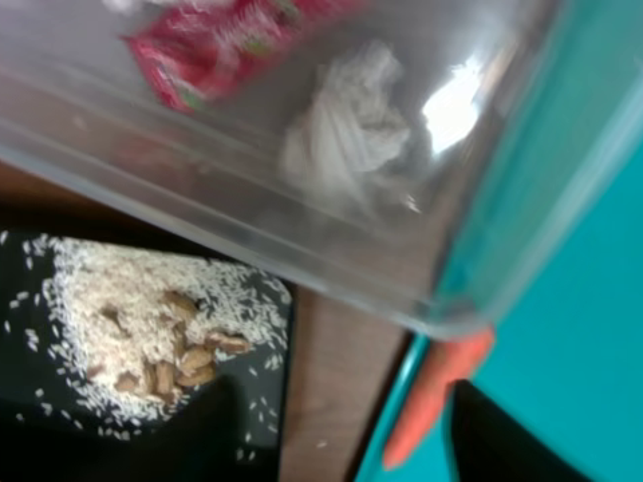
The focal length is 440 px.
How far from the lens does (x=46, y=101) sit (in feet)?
0.793

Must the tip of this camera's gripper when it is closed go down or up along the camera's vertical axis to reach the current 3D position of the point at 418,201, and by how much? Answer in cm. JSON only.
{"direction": "up", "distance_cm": 5.5}

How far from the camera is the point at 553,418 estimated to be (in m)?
0.266

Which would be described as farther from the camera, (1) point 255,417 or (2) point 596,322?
(1) point 255,417

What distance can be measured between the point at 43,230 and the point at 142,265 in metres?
0.062

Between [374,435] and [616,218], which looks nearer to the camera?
[616,218]

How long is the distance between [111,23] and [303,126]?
10.8 centimetres

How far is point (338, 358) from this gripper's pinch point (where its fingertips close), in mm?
184

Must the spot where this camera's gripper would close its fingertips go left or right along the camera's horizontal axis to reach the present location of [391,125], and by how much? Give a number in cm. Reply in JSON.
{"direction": "right", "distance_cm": 3.1}

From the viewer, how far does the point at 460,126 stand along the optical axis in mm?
213

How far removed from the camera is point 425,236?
23.7cm

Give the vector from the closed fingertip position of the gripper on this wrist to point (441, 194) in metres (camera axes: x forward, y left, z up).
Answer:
(0.132, -0.059, 0.058)

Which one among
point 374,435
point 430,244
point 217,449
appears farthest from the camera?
point 374,435

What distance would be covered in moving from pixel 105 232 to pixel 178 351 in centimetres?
8.6

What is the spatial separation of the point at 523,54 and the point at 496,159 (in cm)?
5.0

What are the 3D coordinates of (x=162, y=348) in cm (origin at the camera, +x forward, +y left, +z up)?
(28.2, 10.0, -6.9)

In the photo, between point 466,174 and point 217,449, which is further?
point 466,174

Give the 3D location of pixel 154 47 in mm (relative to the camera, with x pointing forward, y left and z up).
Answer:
(198, 74, 87)

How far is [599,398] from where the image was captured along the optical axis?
256mm

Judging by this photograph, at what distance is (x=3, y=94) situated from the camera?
0.800 feet

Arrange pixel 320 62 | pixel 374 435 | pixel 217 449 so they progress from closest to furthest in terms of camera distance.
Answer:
1. pixel 217 449
2. pixel 320 62
3. pixel 374 435

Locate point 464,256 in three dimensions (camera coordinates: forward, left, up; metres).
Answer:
(0.235, -0.079, -0.008)

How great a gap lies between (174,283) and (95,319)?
63 millimetres

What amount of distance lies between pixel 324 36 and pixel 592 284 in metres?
0.194

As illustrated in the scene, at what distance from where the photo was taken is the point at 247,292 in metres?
0.263

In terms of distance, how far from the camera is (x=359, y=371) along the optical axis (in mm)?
276

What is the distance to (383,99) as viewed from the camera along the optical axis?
0.703ft
